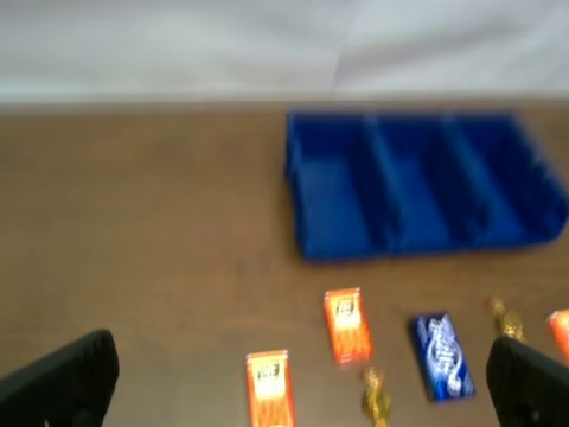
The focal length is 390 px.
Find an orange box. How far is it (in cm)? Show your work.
Pixel: (268, 386)
Edge pixels: (248, 391), (290, 387)
Span in pixels = sqrt((290 - 248)^2 + (391 - 387)^2) = 42 px
Physical span ≈ 3.8 cm
Depth = focal length * physical span / span in pixels = 390 * 3.8 / 42 = 35.3 cm
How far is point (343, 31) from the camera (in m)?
0.495
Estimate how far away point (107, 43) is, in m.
0.465
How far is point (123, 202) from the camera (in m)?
0.435
